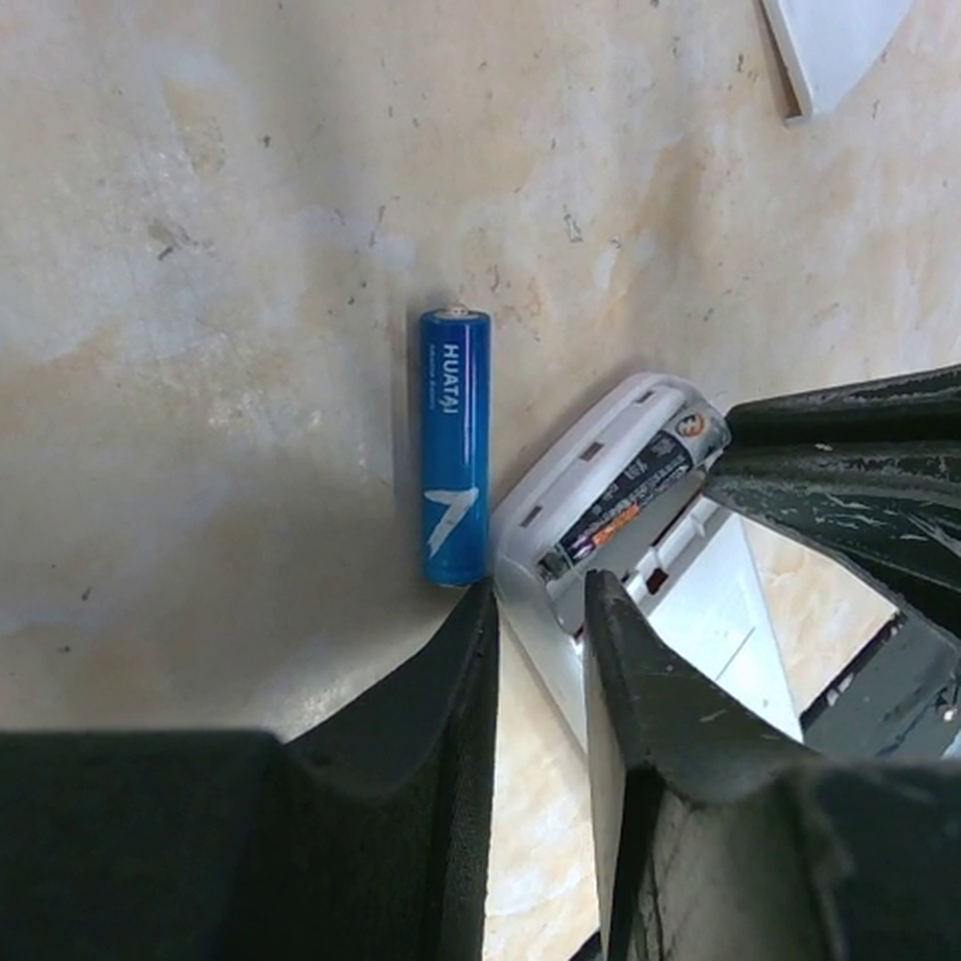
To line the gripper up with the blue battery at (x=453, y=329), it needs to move 13 mm left.
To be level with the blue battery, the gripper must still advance 16 mm.
